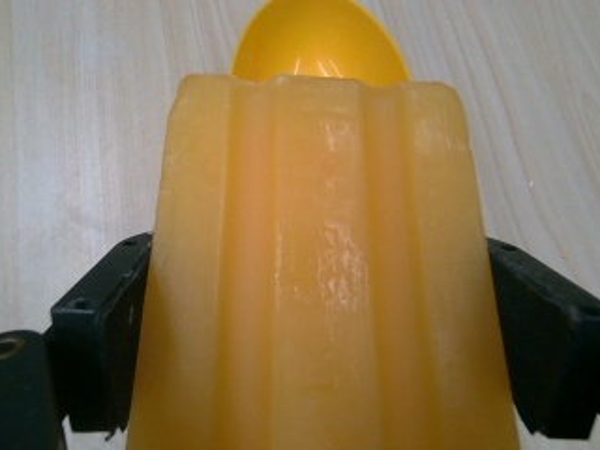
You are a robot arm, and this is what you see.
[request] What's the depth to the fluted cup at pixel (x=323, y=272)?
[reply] Maybe 7.9 centimeters.
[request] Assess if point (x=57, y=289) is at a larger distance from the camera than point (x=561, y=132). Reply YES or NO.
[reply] NO
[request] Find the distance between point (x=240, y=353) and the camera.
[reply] Maybe 7.5 centimeters.
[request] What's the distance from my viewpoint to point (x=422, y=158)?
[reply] About 8.8 centimeters from the camera.
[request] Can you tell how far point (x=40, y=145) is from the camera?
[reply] About 20.0 centimeters.
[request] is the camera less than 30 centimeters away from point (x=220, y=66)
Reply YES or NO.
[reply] YES
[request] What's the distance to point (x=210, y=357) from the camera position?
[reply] Close to 7.4 centimeters.
